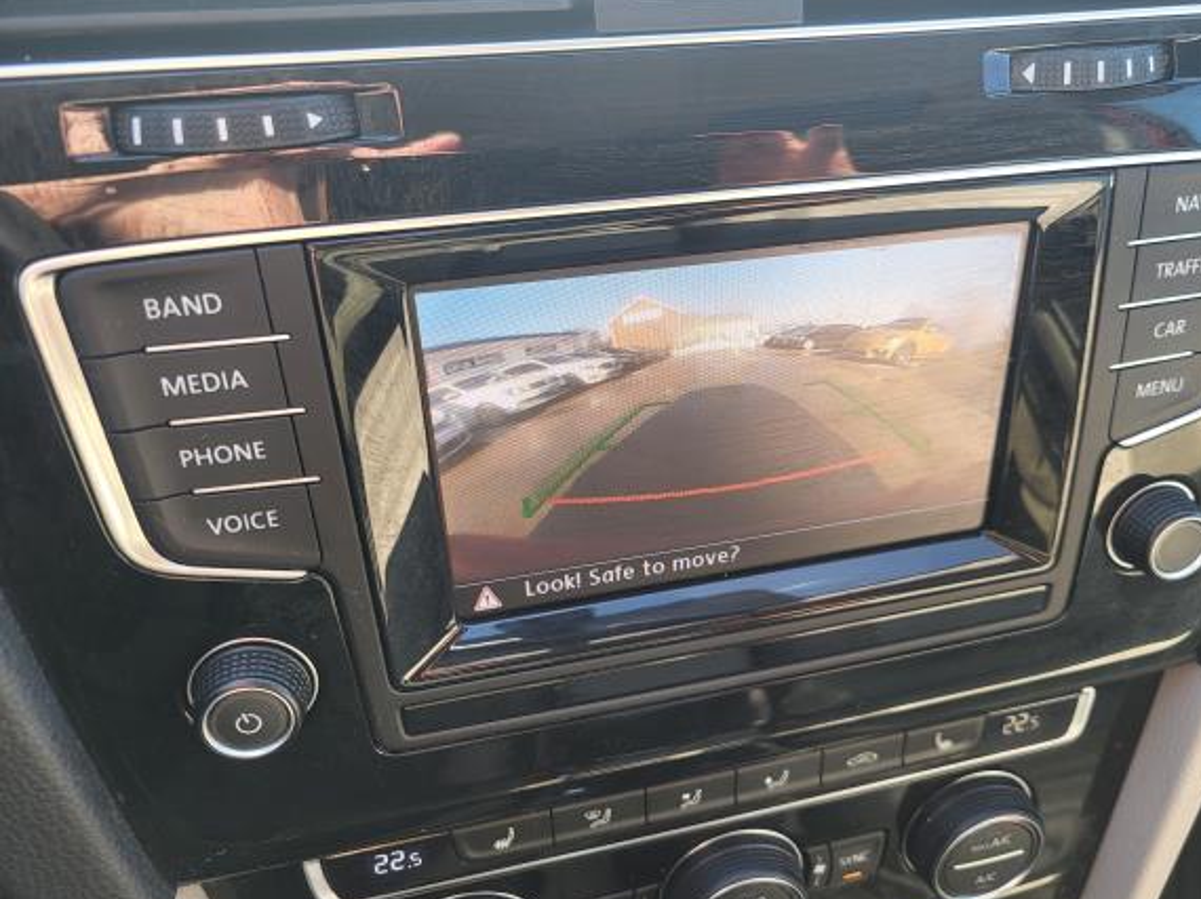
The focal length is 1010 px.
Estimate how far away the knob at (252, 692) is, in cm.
23.1
